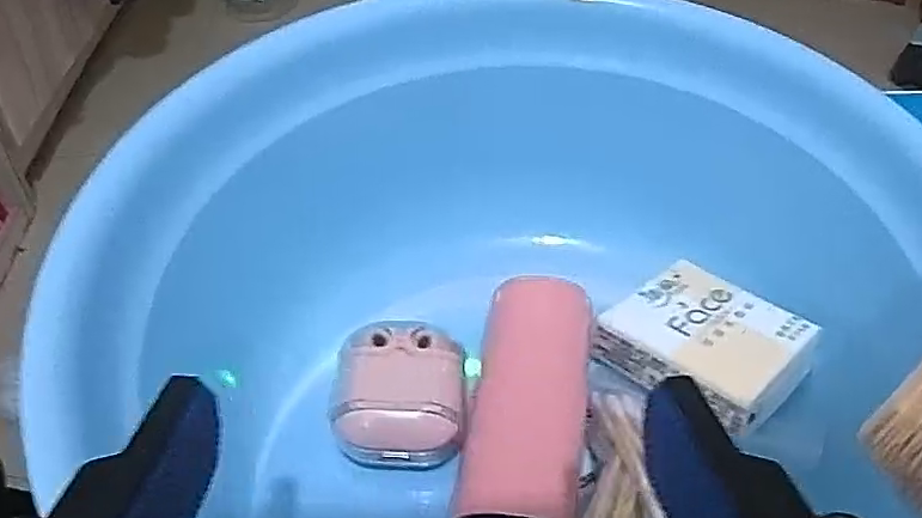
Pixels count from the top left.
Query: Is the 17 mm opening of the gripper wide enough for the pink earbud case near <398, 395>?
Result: No
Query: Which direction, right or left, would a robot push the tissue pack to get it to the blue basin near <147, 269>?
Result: Left
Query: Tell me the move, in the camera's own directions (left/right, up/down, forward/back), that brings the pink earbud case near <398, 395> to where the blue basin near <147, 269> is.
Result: Left by 66 mm; up by 39 mm; back by 26 mm
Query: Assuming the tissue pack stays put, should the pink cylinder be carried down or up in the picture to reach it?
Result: Up
